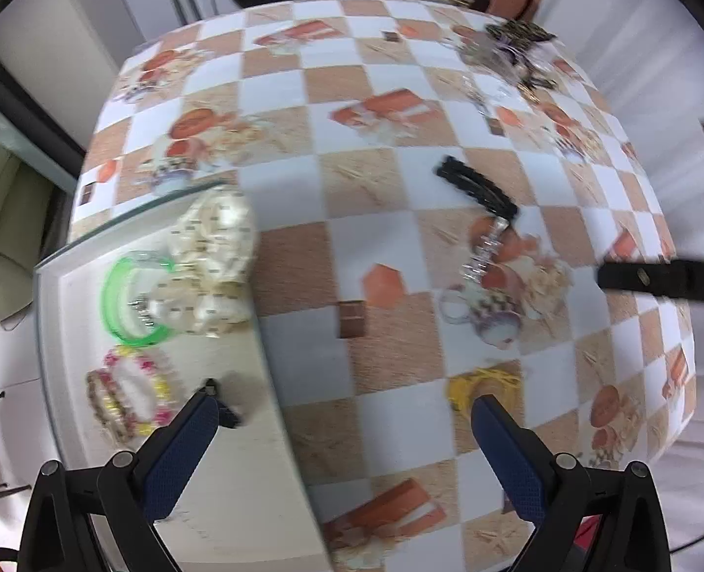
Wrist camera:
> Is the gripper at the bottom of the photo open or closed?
It is open.
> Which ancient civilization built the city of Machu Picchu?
Machu Picchu was built by the Inca civilization.
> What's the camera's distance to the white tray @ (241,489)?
Around 17.0 cm.
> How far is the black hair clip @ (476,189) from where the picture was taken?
Roughly 23.1 cm from the viewpoint.
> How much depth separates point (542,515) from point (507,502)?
13.3 cm more distance.
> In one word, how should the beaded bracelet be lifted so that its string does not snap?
Gently
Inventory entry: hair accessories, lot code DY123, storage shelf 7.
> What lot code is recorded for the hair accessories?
The recorded lot code is DY123.
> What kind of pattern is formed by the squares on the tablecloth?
A checkered pattern.
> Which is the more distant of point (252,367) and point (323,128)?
It's point (323,128).
